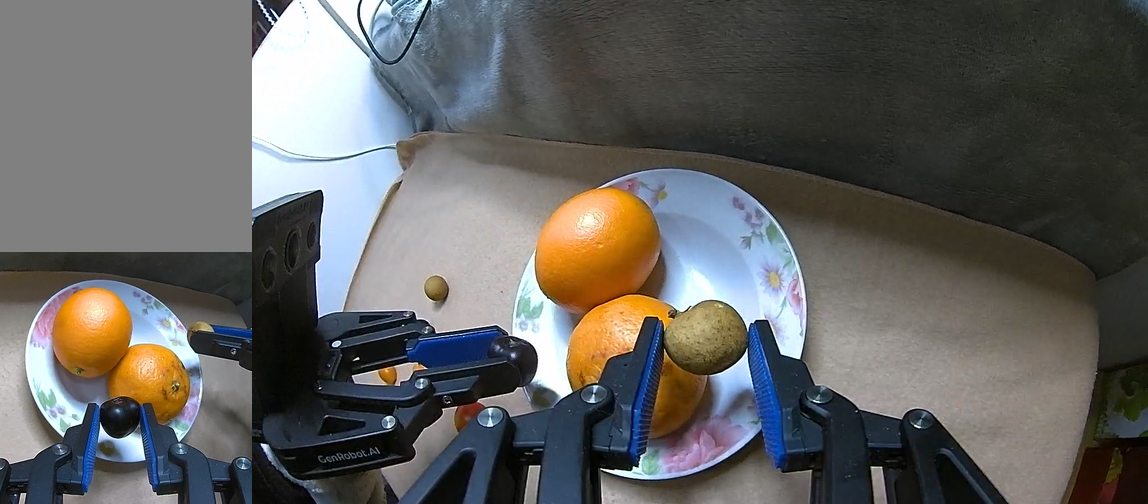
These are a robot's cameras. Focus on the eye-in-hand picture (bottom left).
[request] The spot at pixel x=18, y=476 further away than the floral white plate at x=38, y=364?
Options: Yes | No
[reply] No
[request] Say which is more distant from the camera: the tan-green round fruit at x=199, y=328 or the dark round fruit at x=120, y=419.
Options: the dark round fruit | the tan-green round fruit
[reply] the tan-green round fruit
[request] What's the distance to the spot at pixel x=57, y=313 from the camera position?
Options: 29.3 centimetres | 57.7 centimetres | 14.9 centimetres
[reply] 14.9 centimetres
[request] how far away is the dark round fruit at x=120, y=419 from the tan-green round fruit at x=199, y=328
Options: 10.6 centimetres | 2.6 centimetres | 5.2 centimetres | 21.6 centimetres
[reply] 10.6 centimetres
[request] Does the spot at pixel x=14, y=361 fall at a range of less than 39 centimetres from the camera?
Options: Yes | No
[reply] Yes
